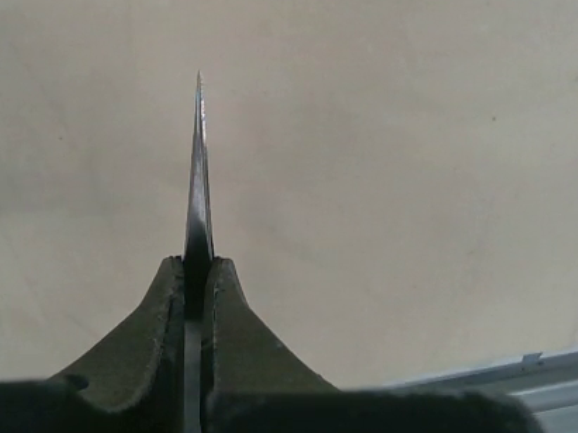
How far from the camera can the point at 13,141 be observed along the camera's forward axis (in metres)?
0.190

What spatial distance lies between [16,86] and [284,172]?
106 mm

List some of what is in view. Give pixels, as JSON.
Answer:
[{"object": "slim silver pointed instrument", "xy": [198, 169]}]

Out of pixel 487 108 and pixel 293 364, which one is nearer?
pixel 293 364

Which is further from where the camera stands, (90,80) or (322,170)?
(322,170)

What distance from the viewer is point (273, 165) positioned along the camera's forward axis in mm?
219

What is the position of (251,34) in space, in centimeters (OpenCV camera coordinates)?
(-1.4, -6.6, 19.4)

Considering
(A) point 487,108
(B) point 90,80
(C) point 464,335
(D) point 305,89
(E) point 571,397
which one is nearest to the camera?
(B) point 90,80

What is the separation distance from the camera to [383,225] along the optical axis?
243mm

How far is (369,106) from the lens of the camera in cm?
21.8

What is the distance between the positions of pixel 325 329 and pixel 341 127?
0.320 ft

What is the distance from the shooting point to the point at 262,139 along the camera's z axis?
0.698 ft

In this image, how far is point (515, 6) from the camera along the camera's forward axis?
8.43 inches

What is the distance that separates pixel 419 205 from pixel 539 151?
57 mm

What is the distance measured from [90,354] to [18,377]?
0.591 feet

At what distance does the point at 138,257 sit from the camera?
22.2 centimetres

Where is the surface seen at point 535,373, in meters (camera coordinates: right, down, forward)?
(0.130, 0.082, 0.310)

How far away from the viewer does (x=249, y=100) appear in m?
0.205
